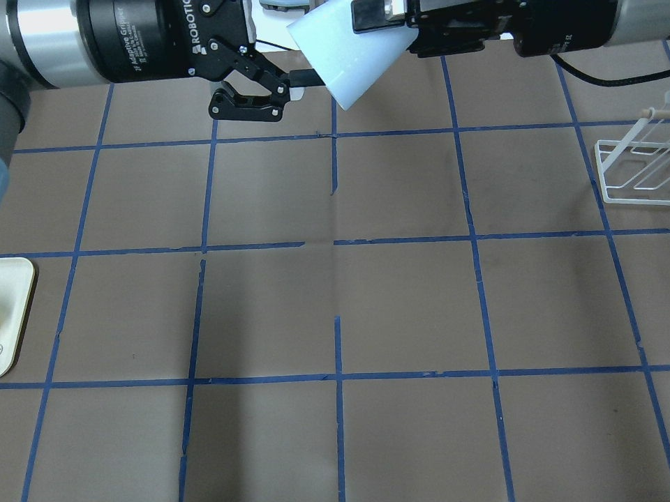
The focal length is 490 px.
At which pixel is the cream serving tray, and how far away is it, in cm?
(5, 285), 87.9 cm
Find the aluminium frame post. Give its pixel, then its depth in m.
(312, 4), 0.381 m
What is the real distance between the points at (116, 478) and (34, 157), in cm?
65.8
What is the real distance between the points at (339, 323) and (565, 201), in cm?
47.5
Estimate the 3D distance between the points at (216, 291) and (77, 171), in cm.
40.5
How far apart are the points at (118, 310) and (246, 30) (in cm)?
64.3
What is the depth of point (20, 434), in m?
0.77
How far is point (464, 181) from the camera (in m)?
0.92
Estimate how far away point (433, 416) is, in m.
0.75
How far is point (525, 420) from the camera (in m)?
0.74
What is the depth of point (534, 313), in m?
0.81
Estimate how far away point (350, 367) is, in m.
0.79
